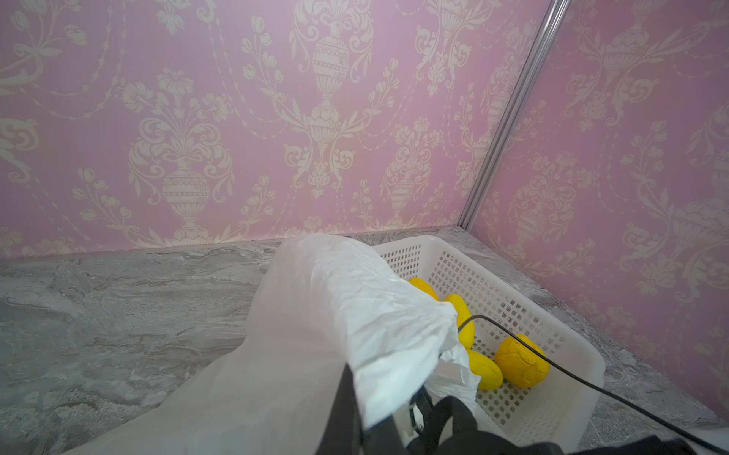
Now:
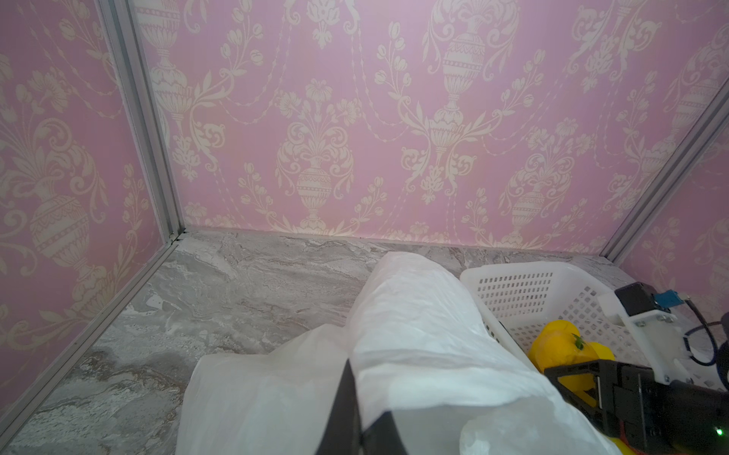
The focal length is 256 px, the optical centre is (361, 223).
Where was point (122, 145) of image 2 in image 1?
out of view
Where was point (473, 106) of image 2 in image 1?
[346, 105]
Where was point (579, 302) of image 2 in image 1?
[440, 264]
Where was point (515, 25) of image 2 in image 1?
[371, 34]
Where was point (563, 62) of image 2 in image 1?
[412, 71]
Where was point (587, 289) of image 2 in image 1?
[444, 253]
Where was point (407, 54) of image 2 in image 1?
[275, 51]
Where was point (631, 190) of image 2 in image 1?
[470, 173]
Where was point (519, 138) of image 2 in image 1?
[388, 134]
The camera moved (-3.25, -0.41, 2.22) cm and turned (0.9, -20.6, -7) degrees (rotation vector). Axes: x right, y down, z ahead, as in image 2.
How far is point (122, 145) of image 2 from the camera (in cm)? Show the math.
Match in image 1: out of view, so can't triangulate
Depth by eye ≈ 46.3 cm
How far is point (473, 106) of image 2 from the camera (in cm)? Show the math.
Match in image 1: (346, 105)
Lens distortion: small, but non-square pixels can throw off triangulation
Depth by eye ≈ 54.4 cm
